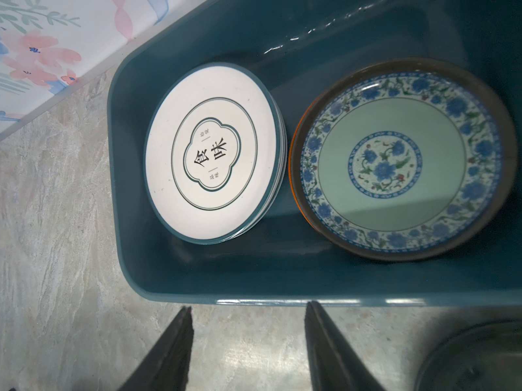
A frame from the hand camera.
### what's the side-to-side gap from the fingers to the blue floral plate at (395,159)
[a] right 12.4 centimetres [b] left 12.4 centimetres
[a] right 12.4 centimetres

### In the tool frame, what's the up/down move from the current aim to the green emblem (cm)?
Up 1.9 centimetres

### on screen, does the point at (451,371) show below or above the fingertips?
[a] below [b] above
[a] below

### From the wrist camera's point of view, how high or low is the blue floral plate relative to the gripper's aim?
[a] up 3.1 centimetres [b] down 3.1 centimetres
[a] up 3.1 centimetres

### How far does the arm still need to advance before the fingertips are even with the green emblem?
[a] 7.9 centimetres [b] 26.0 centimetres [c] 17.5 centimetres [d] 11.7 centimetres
[c] 17.5 centimetres

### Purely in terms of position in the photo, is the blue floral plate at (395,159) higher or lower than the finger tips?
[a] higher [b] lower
[a] higher

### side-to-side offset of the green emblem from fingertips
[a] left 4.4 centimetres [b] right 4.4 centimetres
[a] left 4.4 centimetres

